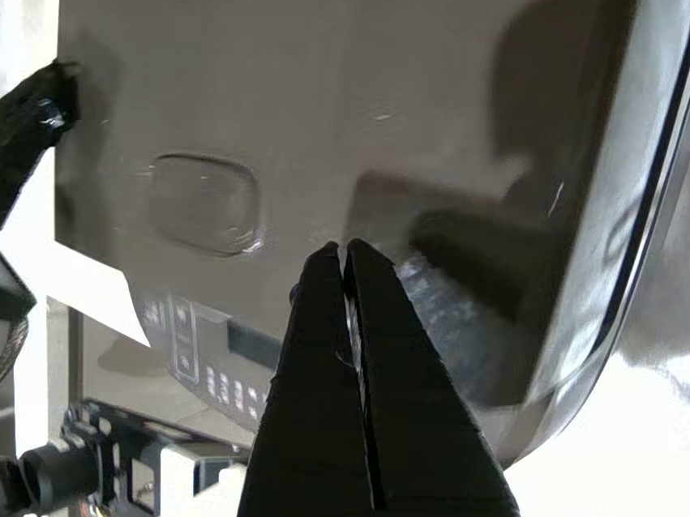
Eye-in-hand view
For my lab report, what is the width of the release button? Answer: Edge to edge, the release button spans 1.7 inches.
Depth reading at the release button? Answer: Relative to the camera, the release button sits at a depth of 9.1 inches.
